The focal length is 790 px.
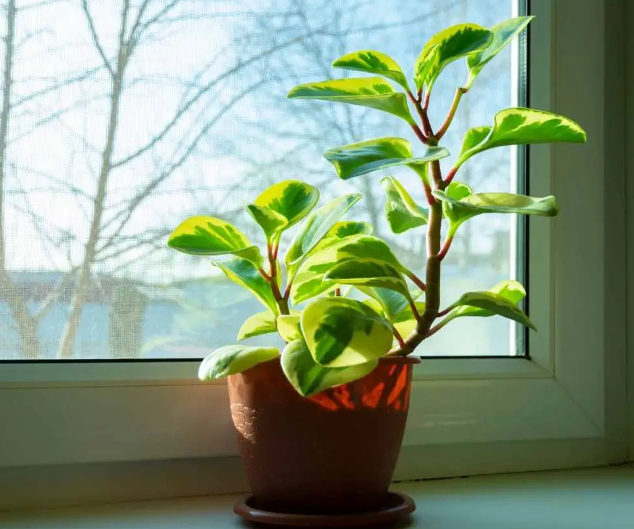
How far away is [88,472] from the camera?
72cm

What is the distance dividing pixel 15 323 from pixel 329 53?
1.45 ft

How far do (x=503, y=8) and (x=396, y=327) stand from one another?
0.51m

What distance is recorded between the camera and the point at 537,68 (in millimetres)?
991

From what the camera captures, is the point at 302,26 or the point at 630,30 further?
the point at 630,30

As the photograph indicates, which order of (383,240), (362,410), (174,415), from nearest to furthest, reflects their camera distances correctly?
(362,410) < (174,415) < (383,240)

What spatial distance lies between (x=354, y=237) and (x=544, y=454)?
0.42 metres

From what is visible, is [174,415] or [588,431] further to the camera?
[588,431]

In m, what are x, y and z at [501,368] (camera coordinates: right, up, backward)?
(0.22, -0.12, -0.93)

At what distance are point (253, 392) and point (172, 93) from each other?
34 cm

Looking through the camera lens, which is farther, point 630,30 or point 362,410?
point 630,30

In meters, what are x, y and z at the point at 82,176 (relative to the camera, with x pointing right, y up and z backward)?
(-0.23, 0.08, -0.76)

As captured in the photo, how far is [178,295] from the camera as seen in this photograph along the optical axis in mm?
800

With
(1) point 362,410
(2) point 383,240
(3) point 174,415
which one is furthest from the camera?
(2) point 383,240

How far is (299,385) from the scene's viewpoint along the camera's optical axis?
565 mm

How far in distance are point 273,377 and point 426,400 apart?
0.93ft

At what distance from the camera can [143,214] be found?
0.79m

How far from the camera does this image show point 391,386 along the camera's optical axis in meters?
0.65

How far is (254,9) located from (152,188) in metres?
0.23

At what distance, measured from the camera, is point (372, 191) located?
907 mm

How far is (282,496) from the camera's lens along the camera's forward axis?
64cm

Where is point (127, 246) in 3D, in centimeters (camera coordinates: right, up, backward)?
(-19, 2, -78)

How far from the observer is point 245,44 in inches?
33.3
